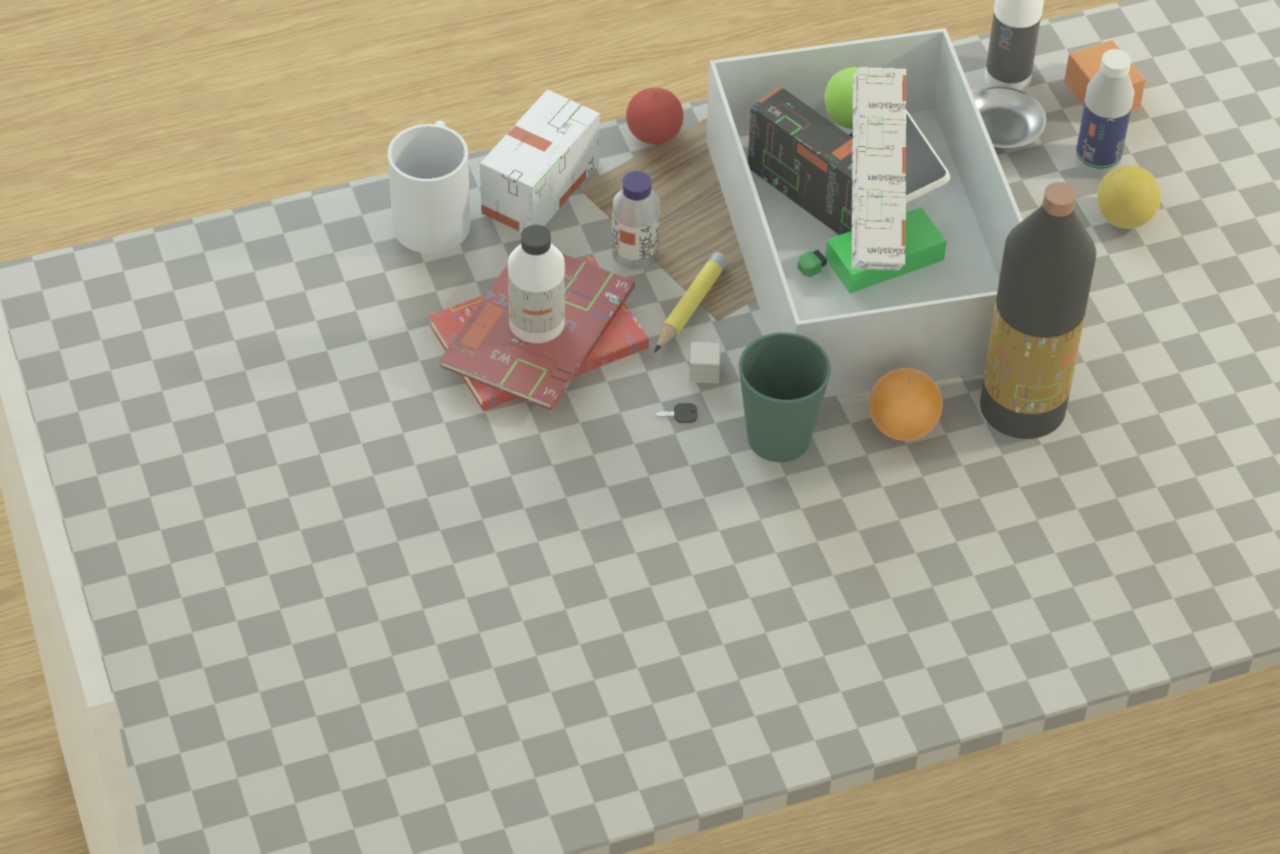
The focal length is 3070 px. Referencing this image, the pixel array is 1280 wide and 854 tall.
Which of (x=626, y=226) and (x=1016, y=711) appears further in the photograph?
(x=626, y=226)

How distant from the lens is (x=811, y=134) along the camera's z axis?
322.7 centimetres

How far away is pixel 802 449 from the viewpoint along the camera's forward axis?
3.065 m

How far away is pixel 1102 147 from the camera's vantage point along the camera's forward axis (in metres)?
3.292

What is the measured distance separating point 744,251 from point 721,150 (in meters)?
0.119

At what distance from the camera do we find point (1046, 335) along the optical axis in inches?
117.02

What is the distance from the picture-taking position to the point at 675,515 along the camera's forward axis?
3025 millimetres

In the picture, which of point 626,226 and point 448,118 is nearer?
point 626,226

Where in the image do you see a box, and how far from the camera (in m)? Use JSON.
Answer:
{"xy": [879, 168], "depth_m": 3.100}

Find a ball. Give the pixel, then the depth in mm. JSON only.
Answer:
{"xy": [1128, 197], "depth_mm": 3232}

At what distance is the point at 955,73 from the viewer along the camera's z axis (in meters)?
3.273

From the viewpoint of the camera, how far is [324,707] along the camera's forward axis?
9.429 ft

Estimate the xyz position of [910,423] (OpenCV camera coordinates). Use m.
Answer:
(0.268, -0.003, 3.046)

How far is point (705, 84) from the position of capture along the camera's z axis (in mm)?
4697

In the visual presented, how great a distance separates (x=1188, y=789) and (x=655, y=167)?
3.800 feet

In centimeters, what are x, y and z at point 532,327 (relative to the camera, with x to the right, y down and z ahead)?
(-10.9, -10.1, 311.3)

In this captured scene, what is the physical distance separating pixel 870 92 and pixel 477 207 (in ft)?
1.495

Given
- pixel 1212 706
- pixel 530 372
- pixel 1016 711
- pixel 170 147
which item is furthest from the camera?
pixel 170 147

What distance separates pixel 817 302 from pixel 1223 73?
0.586 metres
